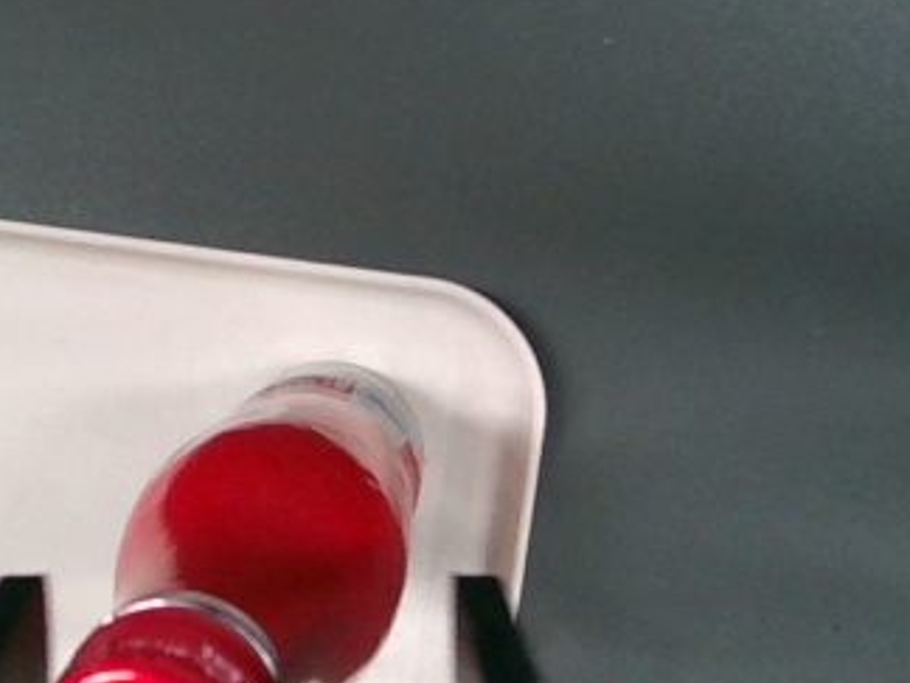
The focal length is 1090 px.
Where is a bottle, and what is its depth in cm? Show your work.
Pixel: (262, 563)
Opposite edges: (116, 562), (347, 677)
Span in pixels = sqrt((347 - 116)**2 + (677 - 562)**2) = 258 px
Physical span ~ 4.4 cm
Depth = focal length * physical span / span in pixels = 1090 * 4.4 / 258 = 18.6 cm
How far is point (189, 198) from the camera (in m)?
0.315
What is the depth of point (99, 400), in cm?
31.7
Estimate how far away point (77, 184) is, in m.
0.319
